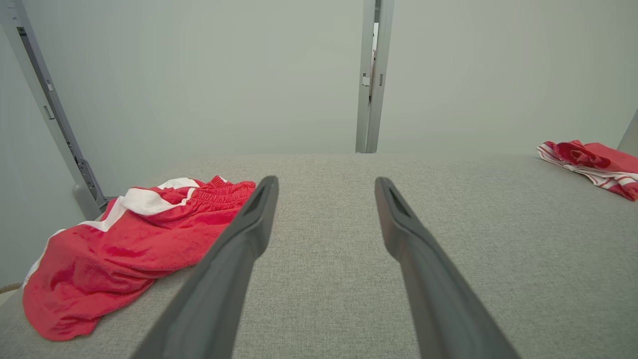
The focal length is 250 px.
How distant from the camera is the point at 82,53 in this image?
2.309 ft

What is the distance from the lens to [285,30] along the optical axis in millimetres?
692

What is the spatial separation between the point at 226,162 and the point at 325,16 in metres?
0.500

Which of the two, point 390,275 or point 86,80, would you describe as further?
point 86,80

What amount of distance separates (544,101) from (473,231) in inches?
31.97

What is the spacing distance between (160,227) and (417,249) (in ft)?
0.971

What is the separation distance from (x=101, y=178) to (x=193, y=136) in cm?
43.8

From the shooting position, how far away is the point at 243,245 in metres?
0.073

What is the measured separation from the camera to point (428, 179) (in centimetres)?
41.1

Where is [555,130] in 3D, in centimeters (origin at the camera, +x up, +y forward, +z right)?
(14.4, 83.5, 85.1)

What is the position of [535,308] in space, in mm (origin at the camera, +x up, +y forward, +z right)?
(-130, 216, 204)

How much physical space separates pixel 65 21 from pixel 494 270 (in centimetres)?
115.3

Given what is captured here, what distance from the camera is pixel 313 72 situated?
74.6 cm

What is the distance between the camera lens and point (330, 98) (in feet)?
2.570

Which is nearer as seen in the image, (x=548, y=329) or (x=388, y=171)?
(x=548, y=329)

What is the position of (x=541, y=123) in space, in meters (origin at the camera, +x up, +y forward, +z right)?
(0.166, 0.822, 0.783)

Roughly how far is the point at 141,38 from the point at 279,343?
876 mm

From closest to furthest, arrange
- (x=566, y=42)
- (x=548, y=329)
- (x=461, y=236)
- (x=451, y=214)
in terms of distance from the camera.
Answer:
1. (x=548, y=329)
2. (x=461, y=236)
3. (x=451, y=214)
4. (x=566, y=42)

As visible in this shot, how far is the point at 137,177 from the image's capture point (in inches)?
35.69

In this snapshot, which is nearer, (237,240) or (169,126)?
(237,240)

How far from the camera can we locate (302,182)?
16.07 inches

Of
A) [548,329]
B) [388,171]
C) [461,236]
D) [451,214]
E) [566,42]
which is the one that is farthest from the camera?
[566,42]

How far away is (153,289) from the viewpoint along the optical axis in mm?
239
